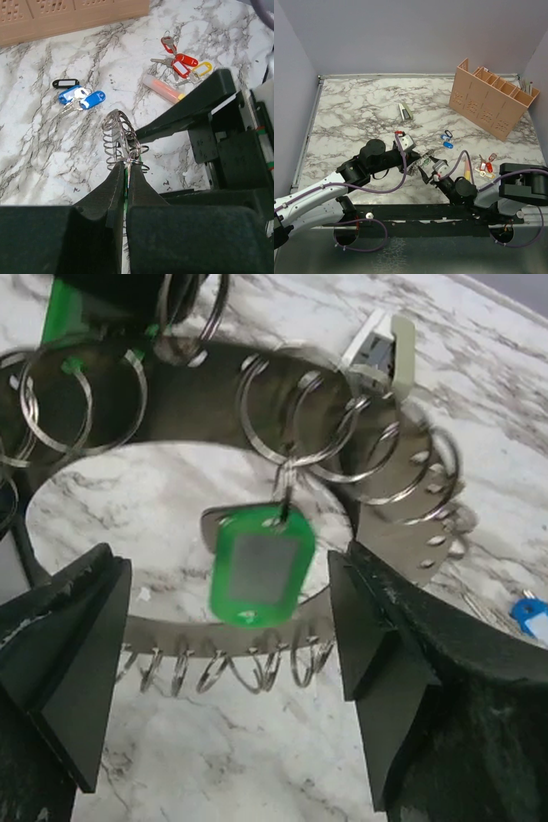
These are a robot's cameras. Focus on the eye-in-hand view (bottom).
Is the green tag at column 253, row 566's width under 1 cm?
no
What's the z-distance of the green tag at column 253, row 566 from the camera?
0.127 m
